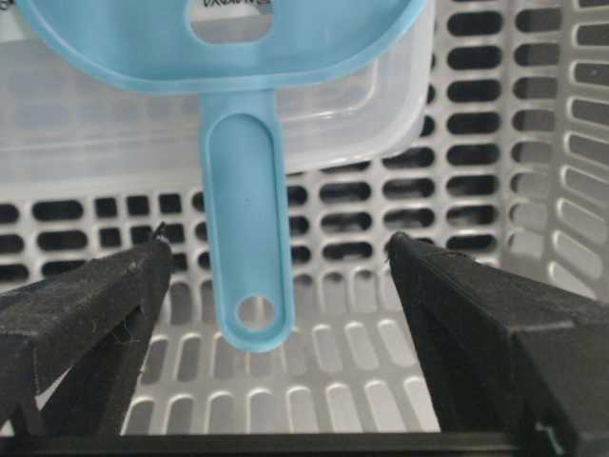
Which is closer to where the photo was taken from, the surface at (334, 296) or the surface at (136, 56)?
the surface at (136, 56)
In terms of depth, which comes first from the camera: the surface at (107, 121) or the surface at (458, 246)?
the surface at (107, 121)
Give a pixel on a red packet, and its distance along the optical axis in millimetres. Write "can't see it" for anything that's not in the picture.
can't see it
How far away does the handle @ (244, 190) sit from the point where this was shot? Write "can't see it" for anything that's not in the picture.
184 millimeters
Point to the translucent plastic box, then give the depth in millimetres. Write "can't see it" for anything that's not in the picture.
(95, 124), 185 millimeters
